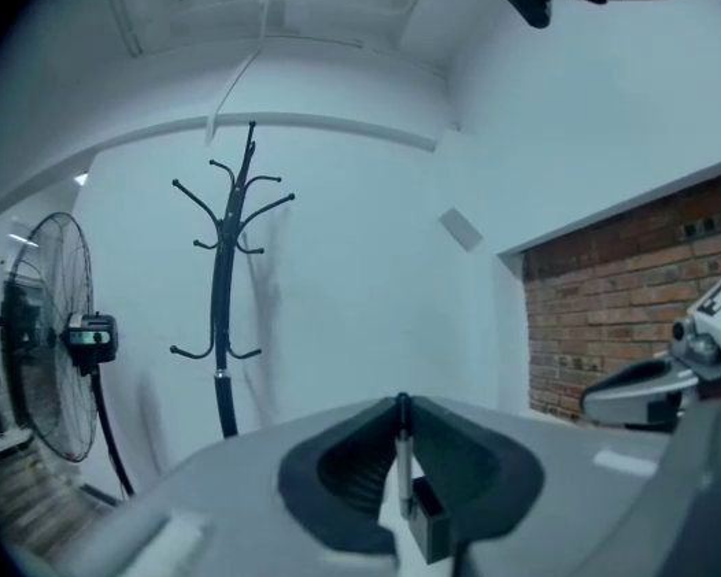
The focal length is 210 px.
Input: Please compute the straight-line distance between the point at (x=503, y=398) and the point at (x=289, y=114). (in cm) Format: JSON
Output: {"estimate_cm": 170.2}
Input: Would you say the point at (x=402, y=188) or the point at (x=331, y=332) is farther from the camera? Format: JSON
Output: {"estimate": "point at (x=402, y=188)"}
Input: Is the point at (x=289, y=114) further away from the camera than the point at (x=573, y=209)? Format: JSON
Output: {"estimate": true}
Input: What depth would a depth sensor at the camera report for the point at (x=303, y=391) (cm)? Format: JSON
Output: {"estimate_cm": 74.0}
Input: Kindly provide the distance between the point at (x=573, y=209) and the point at (x=331, y=332). (in cm) Format: JSON
Output: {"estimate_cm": 97.7}
